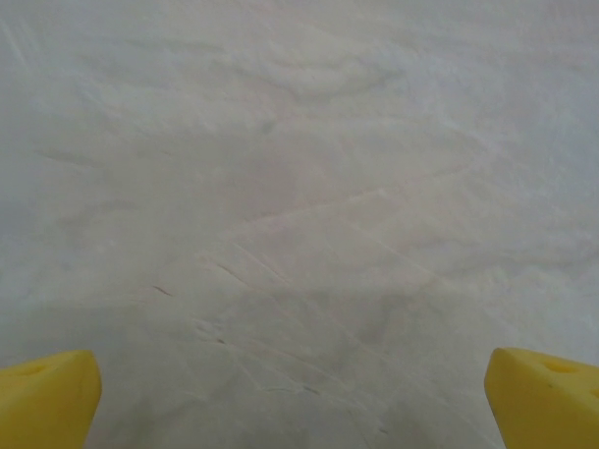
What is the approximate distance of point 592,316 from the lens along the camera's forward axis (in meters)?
0.14

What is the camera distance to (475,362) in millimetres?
128

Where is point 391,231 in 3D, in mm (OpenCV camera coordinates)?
(36, 3, 152)

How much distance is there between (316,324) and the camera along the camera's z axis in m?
0.13

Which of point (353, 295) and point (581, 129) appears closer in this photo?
point (353, 295)

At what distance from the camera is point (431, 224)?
0.16 metres

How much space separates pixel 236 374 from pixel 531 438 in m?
0.08

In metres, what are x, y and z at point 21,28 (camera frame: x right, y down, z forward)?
(-0.148, -0.104, 0.199)

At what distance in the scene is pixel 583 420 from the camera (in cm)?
6.6

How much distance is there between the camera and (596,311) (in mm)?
142

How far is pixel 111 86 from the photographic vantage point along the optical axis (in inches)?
7.16

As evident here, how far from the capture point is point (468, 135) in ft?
0.61

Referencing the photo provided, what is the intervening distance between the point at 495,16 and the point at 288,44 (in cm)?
14.3

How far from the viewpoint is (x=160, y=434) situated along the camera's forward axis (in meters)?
0.11

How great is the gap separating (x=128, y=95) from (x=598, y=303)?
21.5 centimetres

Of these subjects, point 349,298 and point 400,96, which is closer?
point 349,298

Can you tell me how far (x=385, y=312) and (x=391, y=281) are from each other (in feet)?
0.04

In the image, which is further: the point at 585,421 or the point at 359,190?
the point at 359,190

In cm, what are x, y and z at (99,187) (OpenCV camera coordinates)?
(-8.0, -1.5, 15.1)

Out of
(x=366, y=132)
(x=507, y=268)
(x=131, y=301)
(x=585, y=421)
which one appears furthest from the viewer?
(x=366, y=132)

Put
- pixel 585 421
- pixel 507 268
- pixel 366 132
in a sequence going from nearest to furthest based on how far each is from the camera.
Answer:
pixel 585 421
pixel 507 268
pixel 366 132

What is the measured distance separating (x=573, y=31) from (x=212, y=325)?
0.934ft

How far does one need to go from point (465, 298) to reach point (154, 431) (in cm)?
11.1
